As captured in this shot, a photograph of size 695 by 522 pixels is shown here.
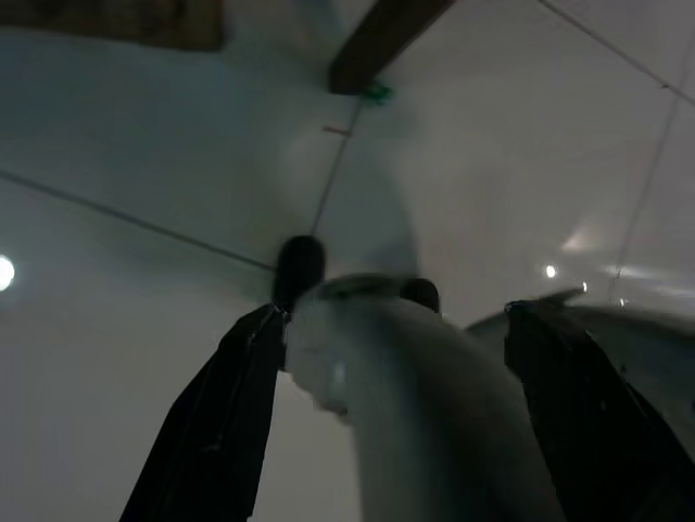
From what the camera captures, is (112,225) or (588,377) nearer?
(588,377)

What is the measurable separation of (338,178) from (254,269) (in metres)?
0.176

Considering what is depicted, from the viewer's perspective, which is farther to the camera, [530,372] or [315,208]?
[315,208]

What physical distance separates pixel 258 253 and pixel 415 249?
24.0cm

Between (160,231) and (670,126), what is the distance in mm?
926

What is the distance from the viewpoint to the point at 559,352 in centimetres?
8.7

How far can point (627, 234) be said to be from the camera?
2.723 feet

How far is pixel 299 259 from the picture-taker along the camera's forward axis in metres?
0.619

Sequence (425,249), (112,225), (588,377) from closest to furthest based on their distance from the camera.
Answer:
(588,377)
(112,225)
(425,249)

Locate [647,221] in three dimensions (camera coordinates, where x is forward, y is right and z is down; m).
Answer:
(0.840, 0.565, -0.073)

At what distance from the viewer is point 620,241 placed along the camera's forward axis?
0.827 meters

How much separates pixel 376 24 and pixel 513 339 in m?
0.431

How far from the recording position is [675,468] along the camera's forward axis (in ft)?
0.219

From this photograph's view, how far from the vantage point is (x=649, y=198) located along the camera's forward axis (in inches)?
32.99

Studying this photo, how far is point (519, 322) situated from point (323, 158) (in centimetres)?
55.7

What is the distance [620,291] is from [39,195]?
3.135 ft

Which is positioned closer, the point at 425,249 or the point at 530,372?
the point at 530,372

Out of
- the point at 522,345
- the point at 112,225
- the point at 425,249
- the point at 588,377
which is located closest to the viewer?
the point at 588,377

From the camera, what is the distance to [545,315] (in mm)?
98

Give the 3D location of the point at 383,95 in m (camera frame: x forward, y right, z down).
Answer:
(0.647, 0.045, -0.241)

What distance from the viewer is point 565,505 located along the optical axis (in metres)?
0.081

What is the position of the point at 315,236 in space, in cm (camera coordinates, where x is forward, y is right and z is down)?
(64.0, -5.5, -3.3)

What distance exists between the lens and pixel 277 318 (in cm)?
10.8
